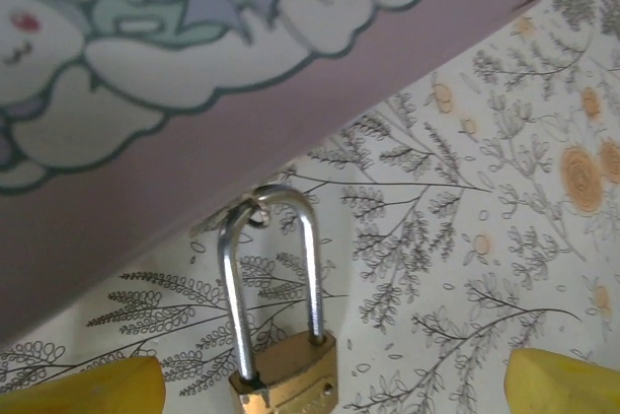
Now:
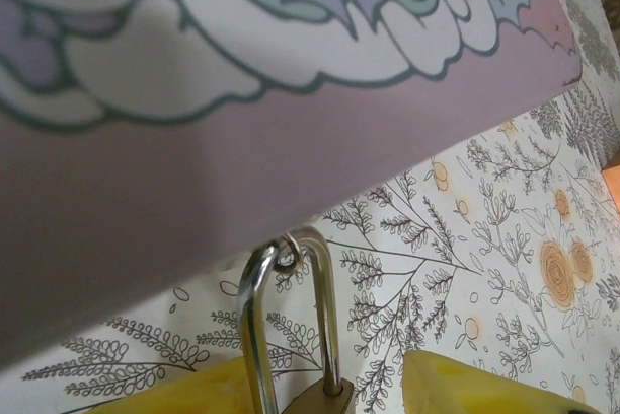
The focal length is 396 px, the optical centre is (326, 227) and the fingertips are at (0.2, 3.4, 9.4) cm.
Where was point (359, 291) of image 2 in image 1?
[361, 224]
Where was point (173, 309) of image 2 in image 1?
[193, 261]
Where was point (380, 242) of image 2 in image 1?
[380, 175]
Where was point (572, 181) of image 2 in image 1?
[605, 74]
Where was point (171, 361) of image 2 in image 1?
[198, 302]
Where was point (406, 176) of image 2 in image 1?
[405, 104]
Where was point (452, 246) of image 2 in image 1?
[458, 167]
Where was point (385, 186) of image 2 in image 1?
[382, 118]
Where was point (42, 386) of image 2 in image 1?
[103, 329]
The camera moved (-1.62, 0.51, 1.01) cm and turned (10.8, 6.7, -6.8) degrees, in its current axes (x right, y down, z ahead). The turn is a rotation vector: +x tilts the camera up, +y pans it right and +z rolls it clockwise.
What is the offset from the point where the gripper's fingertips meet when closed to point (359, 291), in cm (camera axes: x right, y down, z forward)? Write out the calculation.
In image 1: (361, 224)
Lens distortion: small
Corrected for the turn = (361, 224) rotated by (-10.8, -6.7, 6.8) degrees = (310, 301)
Disparity in x = 310 - 359 = -49 px
Pixels from centre = 310 - 326 = -16 px
Depth = (focal length * move right - pixels from centre * move ahead) / disparity = (396 * (-1.62) - (-16) * 1.01) / (-49) = (-641.52 - (-16.16)) / (-49) = -625.36 / (-49) = 12.8 cm
Right of the camera = (x - centre x) * depth / focal length = (359 - 326) * 12.8 / 396 = 1.1 cm
Down from the camera = (y - centre y) * depth / focal length = (291 - 227) * 12.8 / 396 = 2.1 cm
Offset = (right, down, depth) - fingertips = (1.1, 2.1, 12.8) - (0.2, 3.4, 9.4) = (0.9, -1.3, 3.4) cm
Between the fingers? no
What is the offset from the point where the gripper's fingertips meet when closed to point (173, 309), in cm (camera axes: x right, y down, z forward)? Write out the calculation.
In image 1: (193, 261)
Lens distortion: small
Corrected for the turn = (193, 261) rotated by (-10.8, -6.7, 6.8) degrees = (126, 321)
Disparity in x = 126 - 173 = -47 px
Pixels from centre = 126 - 326 = -200 px
Depth = (focal length * move right - pixels from centre * move ahead) / disparity = (396 * (-1.62) - (-200) * 1.01) / (-47) = (-641.52 - (-202)) / (-47) = -439.52 / (-47) = 9.4 cm
Right of the camera = (x - centre x) * depth / focal length = (173 - 326) * 9.4 / 396 = -3.6 cm
Down from the camera = (y - centre y) * depth / focal length = (309 - 227) * 9.4 / 396 = 1.9 cm
Offset = (right, down, depth) - fingertips = (-3.6, 1.9, 9.4) - (0.2, 3.4, 9.4) = (-3.8, -1.5, 0.0) cm
Between the fingers? maybe
